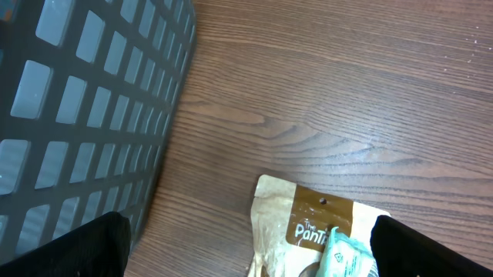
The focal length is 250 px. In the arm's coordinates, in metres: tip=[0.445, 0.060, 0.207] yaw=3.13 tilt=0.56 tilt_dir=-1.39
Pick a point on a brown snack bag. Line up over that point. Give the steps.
Brown snack bag: at (296, 212)
Where the gripper would land: (265, 183)
Gap right in the picture: about 0.034 m
Gap up in the picture: about -0.030 m
Picture right, in the arm's axes = (cos(yaw), sin(yaw)) = (cos(3.13), sin(3.13)) = (-1.000, 0.012)
Picture up, in the arm's axes = (-sin(yaw), cos(yaw)) = (-0.012, -1.000)
Move = gap right * picture right + gap up * picture up = 0.034 * (-1.000, 0.012) + (-0.030) * (-0.012, -1.000) = (-0.034, 0.030) m
New position = tip + move = (0.445, 0.060) + (-0.034, 0.030) = (0.411, 0.090) m
Distance to move = sqrt((-0.034)^2 + 0.030^2) = 0.045 m
Lined up before moving (within 0.02 m)? 0.045 >= 0.02, so no
